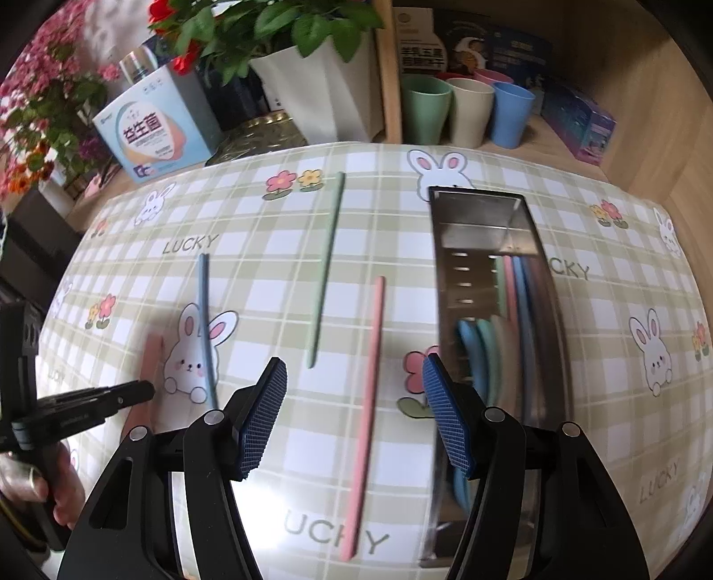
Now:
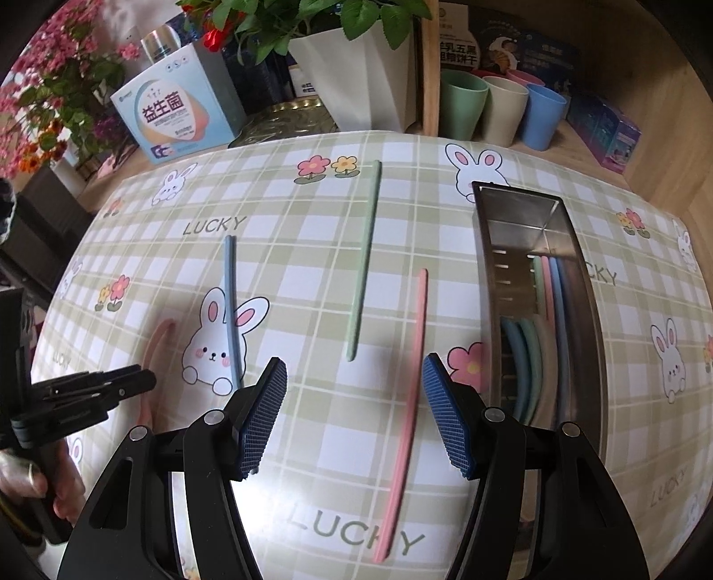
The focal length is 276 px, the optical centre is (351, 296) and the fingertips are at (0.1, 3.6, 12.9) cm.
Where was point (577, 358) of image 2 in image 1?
[543, 357]
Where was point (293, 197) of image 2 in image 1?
[261, 214]
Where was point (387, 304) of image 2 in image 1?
[345, 312]
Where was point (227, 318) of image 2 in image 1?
[202, 332]
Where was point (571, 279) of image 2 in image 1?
[535, 277]
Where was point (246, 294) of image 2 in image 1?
[218, 308]
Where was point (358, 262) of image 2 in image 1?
[318, 273]
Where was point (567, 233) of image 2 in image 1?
[529, 230]
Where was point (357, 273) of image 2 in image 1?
[317, 284]
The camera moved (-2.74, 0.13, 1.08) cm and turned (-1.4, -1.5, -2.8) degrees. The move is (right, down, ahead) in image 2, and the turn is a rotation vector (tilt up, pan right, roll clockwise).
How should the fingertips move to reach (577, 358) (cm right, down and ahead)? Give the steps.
Match in image 1: (543, 357)
Lens distortion: too large to triangulate
Estimated depth: about 15.5 cm
Right of the camera: about 17.4 cm
Down from the camera: about 4.8 cm
From the fingertips = (right, down, depth) - fingertips = (17.4, 4.8, 15.5) - (0.1, 3.6, 12.9) = (17.3, 1.2, 2.6) cm
Between the fingers? no
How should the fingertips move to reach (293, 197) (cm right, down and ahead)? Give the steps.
Match in image 1: (261, 214)
Lens distortion: too large to triangulate
Estimated depth: about 28.6 cm
Right of the camera: about -6.4 cm
Down from the camera: about -10.9 cm
From the fingertips = (right, down, depth) - fingertips = (-6.4, -10.9, 28.6) - (0.1, 3.6, 12.9) = (-6.5, -14.5, 15.7) cm
Between the fingers? no
